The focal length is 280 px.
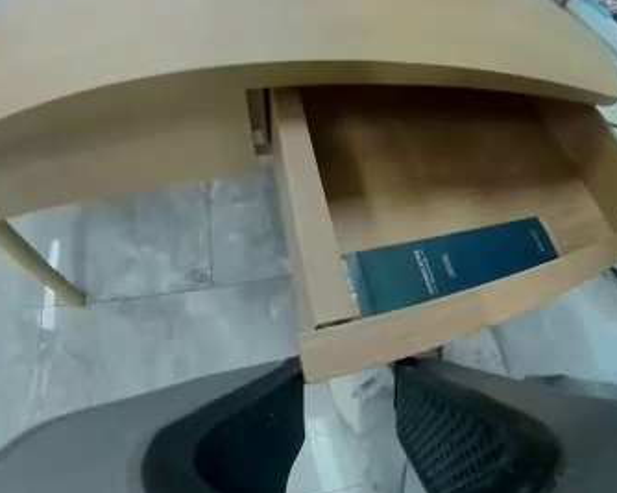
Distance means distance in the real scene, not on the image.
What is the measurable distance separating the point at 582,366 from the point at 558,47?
717mm

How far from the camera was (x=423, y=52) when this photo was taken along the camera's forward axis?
0.124 metres

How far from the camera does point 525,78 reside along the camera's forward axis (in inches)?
5.14

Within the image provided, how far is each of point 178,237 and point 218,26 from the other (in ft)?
1.616

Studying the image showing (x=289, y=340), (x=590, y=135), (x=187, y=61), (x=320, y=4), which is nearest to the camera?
(x=187, y=61)

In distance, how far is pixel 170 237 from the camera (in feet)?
1.822

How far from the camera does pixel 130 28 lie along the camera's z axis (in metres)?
0.125

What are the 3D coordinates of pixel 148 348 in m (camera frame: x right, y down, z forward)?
(-0.290, 0.186, 0.472)

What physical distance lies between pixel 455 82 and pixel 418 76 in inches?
1.01

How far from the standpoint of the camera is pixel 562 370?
472 millimetres

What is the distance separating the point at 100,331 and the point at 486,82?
0.664 m

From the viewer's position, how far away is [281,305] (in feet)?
1.690

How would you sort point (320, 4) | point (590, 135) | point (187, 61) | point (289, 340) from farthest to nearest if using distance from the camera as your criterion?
point (289, 340), point (590, 135), point (320, 4), point (187, 61)

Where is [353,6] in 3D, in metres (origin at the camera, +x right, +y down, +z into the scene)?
(0.026, -0.156, 0.144)

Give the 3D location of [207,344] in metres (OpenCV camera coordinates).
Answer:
(-0.179, 0.174, 0.482)

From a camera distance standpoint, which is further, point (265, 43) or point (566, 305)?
point (566, 305)

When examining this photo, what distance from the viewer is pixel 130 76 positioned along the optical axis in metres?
0.106

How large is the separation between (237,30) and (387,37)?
8.2cm

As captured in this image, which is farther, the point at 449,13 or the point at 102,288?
the point at 102,288

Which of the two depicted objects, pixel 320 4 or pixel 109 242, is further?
pixel 109 242

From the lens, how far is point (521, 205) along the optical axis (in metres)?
0.206

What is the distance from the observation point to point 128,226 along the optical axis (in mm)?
560

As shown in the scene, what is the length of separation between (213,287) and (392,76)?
0.483 metres
